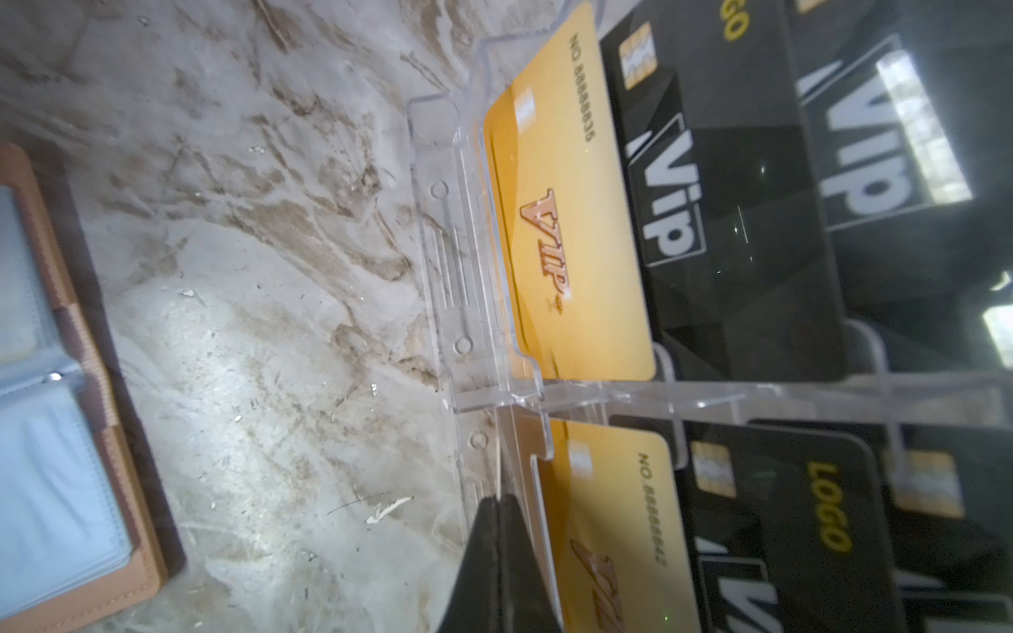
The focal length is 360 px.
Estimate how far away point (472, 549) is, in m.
0.07
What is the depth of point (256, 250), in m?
0.14
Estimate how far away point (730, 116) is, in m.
0.07
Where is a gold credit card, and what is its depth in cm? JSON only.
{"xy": [582, 328], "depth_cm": 9.7}
